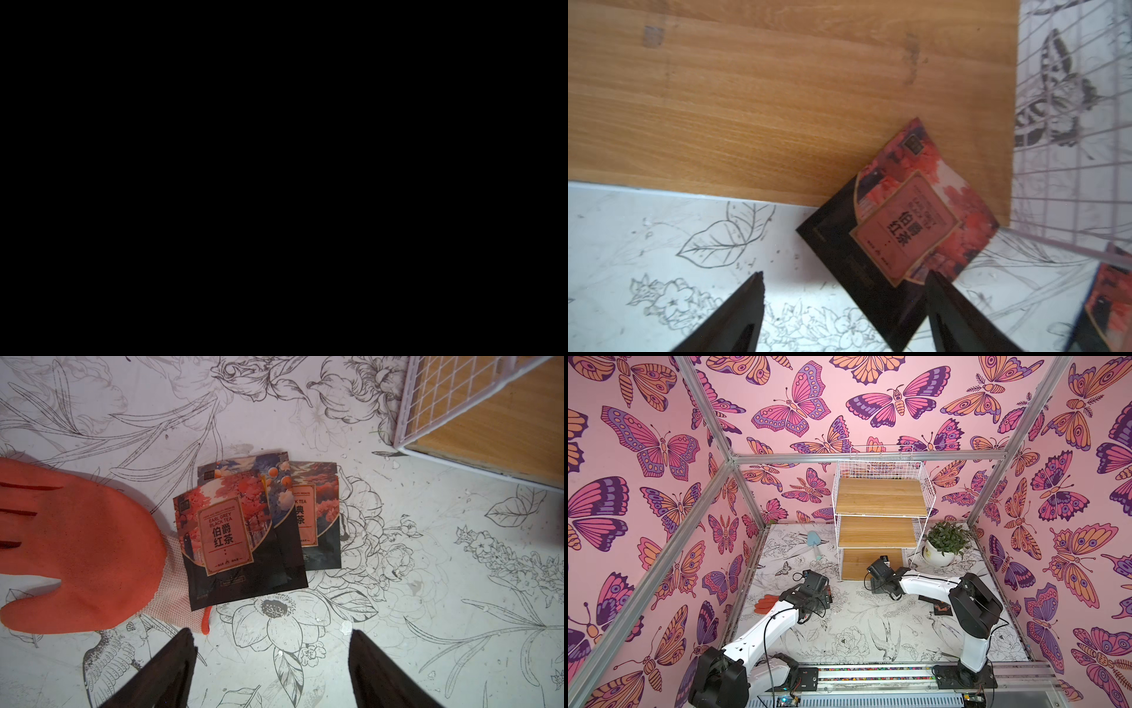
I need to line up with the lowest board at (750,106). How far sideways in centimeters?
left by 5.3
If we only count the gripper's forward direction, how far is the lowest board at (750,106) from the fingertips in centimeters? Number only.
5.1
